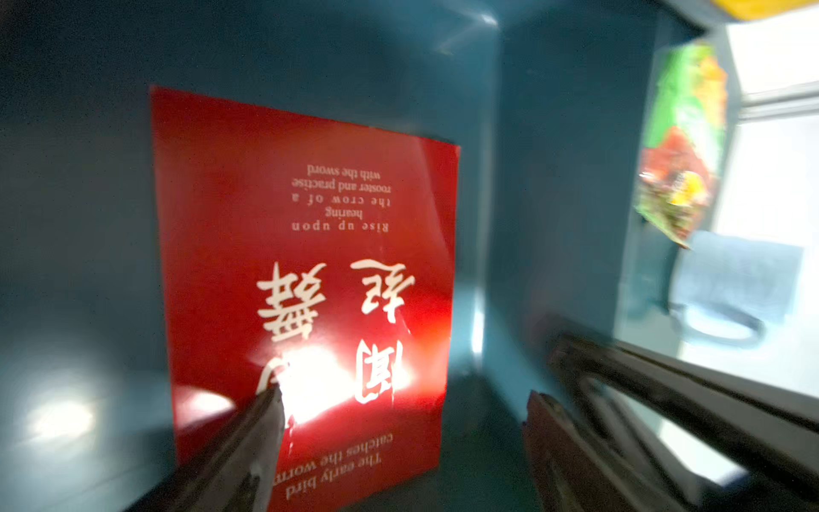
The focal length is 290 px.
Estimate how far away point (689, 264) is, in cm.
30.6
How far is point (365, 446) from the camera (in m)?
0.117
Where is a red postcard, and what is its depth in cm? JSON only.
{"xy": [308, 208], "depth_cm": 9.3}
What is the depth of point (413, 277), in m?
0.118
